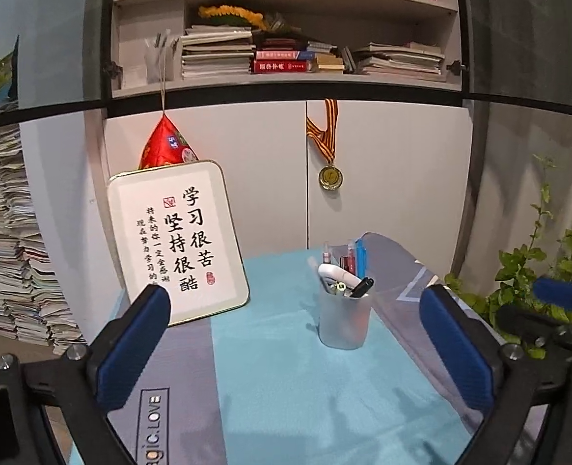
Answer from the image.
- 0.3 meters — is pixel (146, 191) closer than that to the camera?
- no
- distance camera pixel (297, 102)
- 0.681 meters
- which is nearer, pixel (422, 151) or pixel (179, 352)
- pixel (179, 352)
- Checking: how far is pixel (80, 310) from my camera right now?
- 0.763 meters
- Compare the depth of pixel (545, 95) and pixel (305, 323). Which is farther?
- pixel (545, 95)
